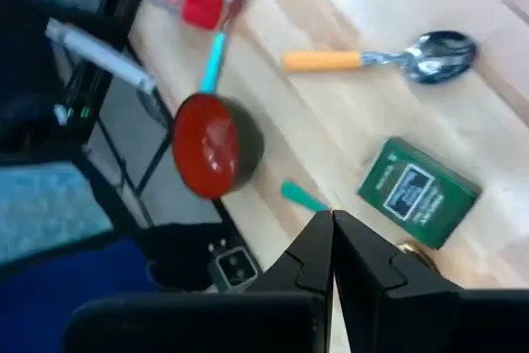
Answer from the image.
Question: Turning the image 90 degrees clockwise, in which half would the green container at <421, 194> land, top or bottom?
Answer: bottom

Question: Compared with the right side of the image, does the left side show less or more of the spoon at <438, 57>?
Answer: less

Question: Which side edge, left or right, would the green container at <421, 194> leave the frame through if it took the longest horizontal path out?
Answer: left

